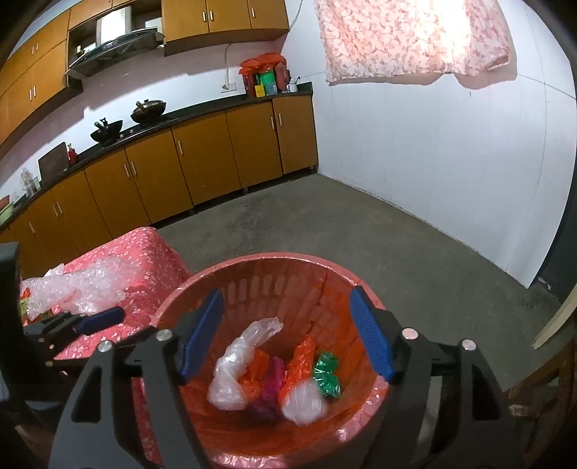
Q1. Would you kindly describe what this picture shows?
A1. Two dark gripper arms with blue pads reach toward a round reddish tub holding several colourful items, in a kitchen with brown cabinets, a dark countertop and a grey floor.

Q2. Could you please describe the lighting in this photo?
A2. Bright, with light coming through the curtain.

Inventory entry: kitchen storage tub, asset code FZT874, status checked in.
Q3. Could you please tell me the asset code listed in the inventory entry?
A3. The asset code listed is FZT874.

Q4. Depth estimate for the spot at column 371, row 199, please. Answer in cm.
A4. 148.4

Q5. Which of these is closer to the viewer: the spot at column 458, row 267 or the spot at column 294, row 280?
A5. spot at column 294, row 280

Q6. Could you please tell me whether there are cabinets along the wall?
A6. Yes, there are brown cabinets along the wall.

